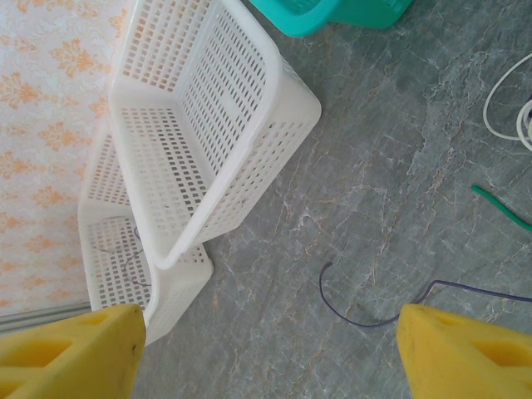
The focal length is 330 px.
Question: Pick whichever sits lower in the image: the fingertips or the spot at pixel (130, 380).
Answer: the spot at pixel (130, 380)

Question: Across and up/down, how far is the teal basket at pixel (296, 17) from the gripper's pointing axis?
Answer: right by 1.7 centimeters, up by 8.5 centimeters

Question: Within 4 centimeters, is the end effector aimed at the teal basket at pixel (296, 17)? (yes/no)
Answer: no

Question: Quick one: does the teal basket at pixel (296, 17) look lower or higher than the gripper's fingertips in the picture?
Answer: higher

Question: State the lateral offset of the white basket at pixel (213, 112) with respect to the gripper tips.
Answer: left by 8.0 centimeters

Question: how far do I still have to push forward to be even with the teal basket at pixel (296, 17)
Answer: ~16.7 centimeters

